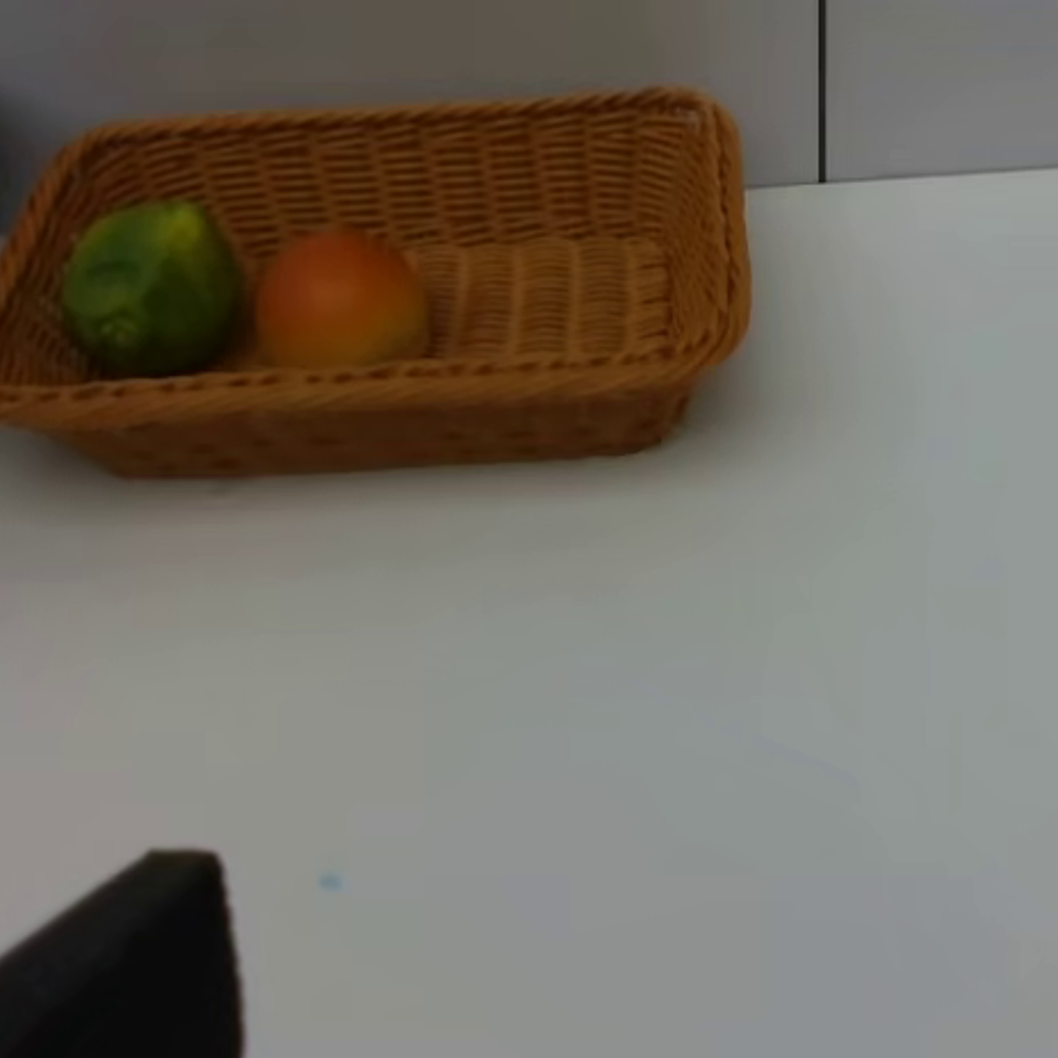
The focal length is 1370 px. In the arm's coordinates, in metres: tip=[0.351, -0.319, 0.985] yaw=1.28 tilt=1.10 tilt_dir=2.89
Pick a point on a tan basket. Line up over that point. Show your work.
Tan basket: at (397, 425)
Spot straight below the gripper: below the image
Offset right in the image ~ -0.140 m
Offset up in the image ~ 0.316 m
Image right, in the arm's axes = (cos(yaw), sin(yaw)) = (cos(1.28), sin(1.28)) = (0.287, 0.958)
Image up, in the arm's axes = (-sin(yaw), cos(yaw)) = (-0.958, 0.287)
Move = offset right * image right + offset up * image up = -0.140 * (0.287, 0.958) + 0.316 * (-0.958, 0.287) = (-0.343, -0.043) m
Goal = tip + move = (0.351, -0.319) + (-0.343, -0.043) = (0.008, -0.362) m
Distance to move = sqrt((-0.343)**2 + (-0.043)**2) = 0.346 m
Lined up already (within 0.02 m)? 0.346 >= 0.02, so no
